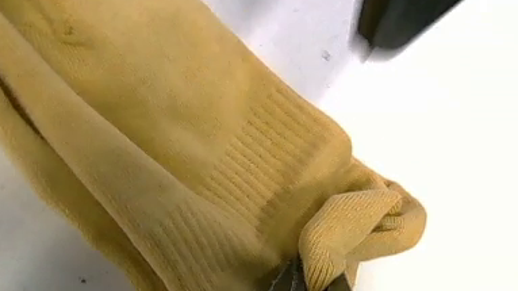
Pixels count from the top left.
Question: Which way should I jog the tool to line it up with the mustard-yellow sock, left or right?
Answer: left

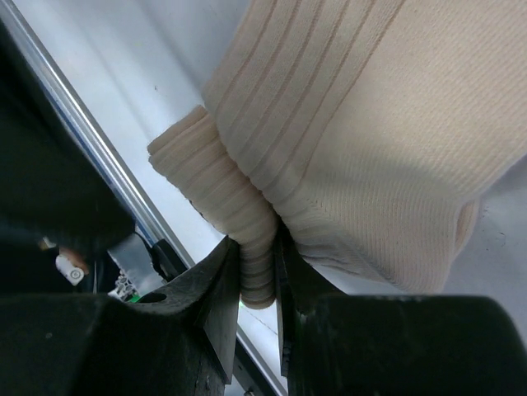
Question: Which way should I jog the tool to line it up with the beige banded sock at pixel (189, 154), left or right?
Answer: left

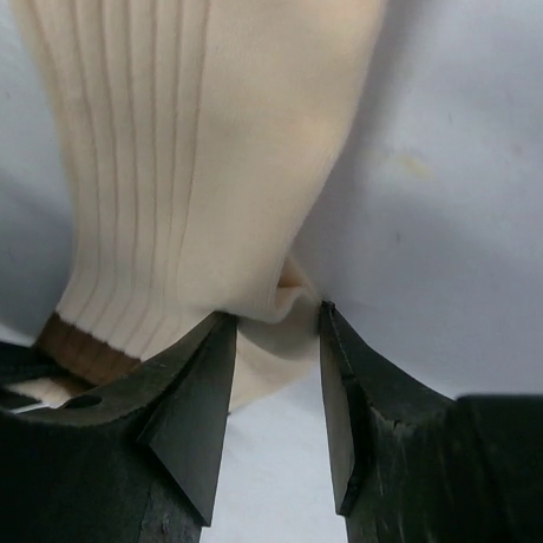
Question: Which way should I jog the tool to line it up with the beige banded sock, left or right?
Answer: left

